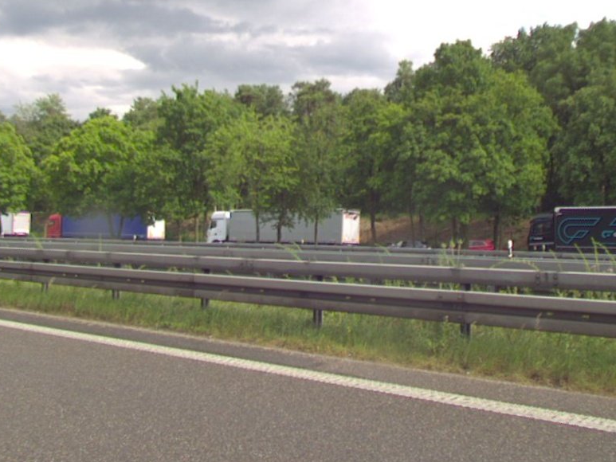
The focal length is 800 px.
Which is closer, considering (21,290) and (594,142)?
(21,290)

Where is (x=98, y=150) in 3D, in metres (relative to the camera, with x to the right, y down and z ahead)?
(-15.81, -5.88, 59.95)

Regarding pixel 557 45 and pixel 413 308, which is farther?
pixel 557 45

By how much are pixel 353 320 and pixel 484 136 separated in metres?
31.7

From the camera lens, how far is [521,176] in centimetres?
4072

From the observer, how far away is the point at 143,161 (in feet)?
188

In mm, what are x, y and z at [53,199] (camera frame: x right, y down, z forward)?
(-20029, -2429, 62696)

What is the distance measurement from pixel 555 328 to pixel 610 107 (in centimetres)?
5659

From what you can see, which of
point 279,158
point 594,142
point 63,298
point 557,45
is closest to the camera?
point 63,298

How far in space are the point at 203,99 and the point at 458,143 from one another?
79.0 ft

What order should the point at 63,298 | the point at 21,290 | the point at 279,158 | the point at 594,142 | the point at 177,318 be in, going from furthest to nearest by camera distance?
the point at 594,142 → the point at 279,158 → the point at 21,290 → the point at 63,298 → the point at 177,318

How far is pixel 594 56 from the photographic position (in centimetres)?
6683

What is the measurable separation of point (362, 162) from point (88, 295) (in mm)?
34835

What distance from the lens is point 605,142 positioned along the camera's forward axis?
5884 cm

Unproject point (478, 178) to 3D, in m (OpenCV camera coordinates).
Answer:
(8.51, -2.54, 39.64)

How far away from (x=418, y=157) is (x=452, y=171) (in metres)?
2.15

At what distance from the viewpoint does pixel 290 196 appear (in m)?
56.8

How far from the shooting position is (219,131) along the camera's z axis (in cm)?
5008

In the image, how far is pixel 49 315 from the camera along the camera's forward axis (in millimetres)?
11757

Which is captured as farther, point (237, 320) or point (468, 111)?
point (468, 111)

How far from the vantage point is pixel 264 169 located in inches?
2068

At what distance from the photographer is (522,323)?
7.31 m

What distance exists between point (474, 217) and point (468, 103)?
561 cm
